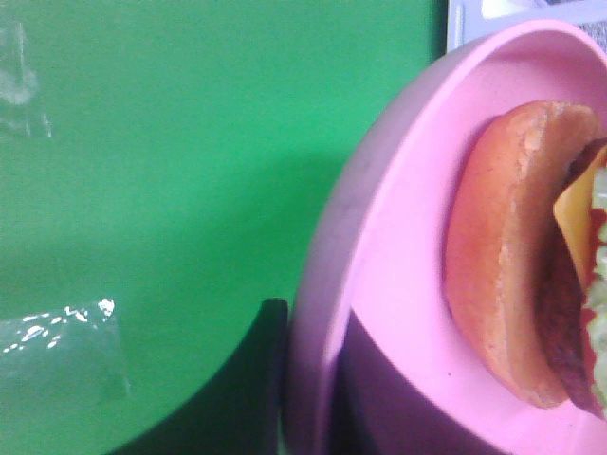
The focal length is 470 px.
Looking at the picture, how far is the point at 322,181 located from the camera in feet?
1.04

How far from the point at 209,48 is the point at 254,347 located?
8.18 inches

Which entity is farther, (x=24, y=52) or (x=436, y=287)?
(x=24, y=52)

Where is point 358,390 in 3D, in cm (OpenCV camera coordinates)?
(0.9, 3.0, 8.0)

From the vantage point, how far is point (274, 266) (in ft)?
1.00

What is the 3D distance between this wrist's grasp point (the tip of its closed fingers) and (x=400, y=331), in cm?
3.6

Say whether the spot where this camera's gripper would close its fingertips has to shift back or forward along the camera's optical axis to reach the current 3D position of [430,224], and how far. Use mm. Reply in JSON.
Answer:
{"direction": "forward", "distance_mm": 29}

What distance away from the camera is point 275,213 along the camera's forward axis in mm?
299

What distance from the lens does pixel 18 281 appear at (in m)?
0.22

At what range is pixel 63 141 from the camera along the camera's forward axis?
22.4 centimetres

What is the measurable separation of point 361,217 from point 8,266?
0.20 metres

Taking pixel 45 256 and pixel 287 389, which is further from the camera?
pixel 45 256

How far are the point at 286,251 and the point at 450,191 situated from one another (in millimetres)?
169

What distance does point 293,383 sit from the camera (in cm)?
9.4

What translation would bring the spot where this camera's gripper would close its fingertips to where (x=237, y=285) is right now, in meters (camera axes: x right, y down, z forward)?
(-0.041, 0.015, 0.169)

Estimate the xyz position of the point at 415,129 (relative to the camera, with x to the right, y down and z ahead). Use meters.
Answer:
(0.023, -0.016, 0.097)

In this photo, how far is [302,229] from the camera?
31.3cm

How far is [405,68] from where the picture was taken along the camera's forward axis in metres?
0.35

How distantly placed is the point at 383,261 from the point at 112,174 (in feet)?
0.53

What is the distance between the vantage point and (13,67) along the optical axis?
0.21m

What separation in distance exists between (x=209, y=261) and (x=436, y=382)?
0.16 metres

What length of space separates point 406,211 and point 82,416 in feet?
0.68

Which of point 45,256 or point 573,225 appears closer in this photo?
point 573,225

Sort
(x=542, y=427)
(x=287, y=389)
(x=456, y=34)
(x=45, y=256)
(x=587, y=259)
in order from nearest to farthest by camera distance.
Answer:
(x=287, y=389) < (x=587, y=259) < (x=542, y=427) < (x=45, y=256) < (x=456, y=34)

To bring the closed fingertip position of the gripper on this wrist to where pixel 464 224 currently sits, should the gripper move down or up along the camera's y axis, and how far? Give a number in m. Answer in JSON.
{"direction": "up", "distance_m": 0.027}

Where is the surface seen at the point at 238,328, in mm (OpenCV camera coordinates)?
(-41, 73, 295)

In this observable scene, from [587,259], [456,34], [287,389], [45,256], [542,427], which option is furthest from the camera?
[456,34]
